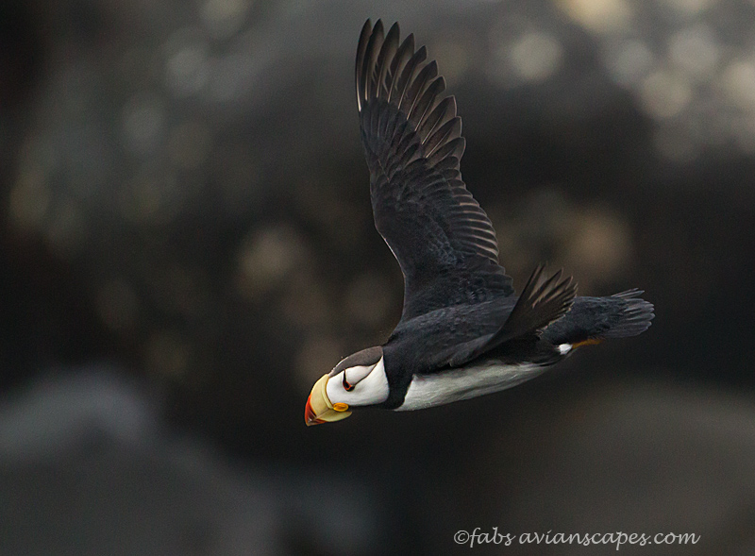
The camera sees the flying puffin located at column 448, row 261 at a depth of 50.7 inches.
